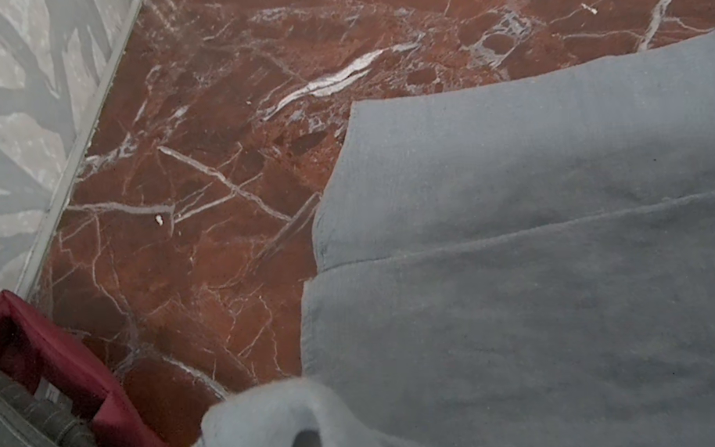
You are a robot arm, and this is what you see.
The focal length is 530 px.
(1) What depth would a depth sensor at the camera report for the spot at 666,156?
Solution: The z-distance from the camera to the spot at 666,156 is 11.2 inches.
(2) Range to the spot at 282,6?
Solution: In camera coordinates, the spot at 282,6 has a depth of 16.9 inches.
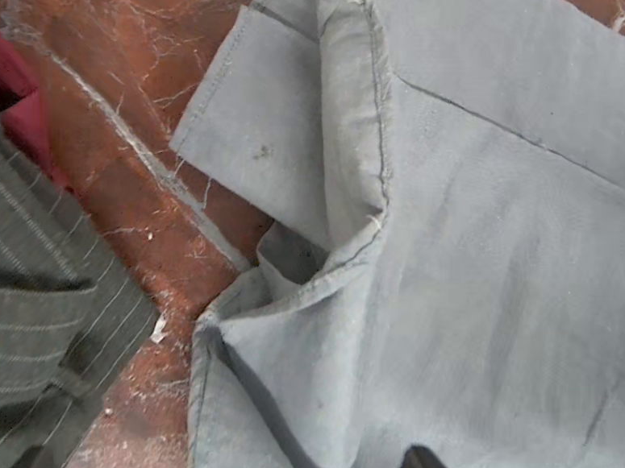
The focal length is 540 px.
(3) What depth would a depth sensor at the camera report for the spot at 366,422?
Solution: The z-distance from the camera to the spot at 366,422 is 11.8 inches.
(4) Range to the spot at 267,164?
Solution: In camera coordinates, the spot at 267,164 has a depth of 10.8 inches.
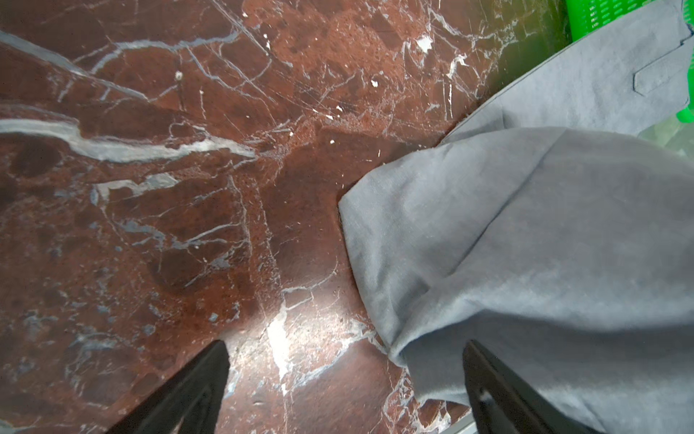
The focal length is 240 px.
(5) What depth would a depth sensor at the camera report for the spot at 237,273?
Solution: The z-distance from the camera to the spot at 237,273 is 5.9 inches.
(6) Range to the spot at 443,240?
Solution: In camera coordinates, the spot at 443,240 has a depth of 7.0 inches.
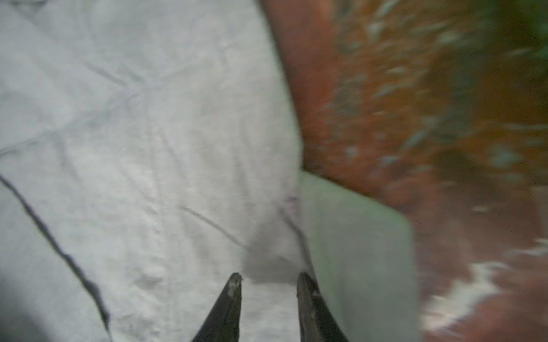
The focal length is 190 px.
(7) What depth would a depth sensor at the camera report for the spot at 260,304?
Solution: The z-distance from the camera to the spot at 260,304 is 4.1 inches.
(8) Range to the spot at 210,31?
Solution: In camera coordinates, the spot at 210,31 has a depth of 3.6 inches.
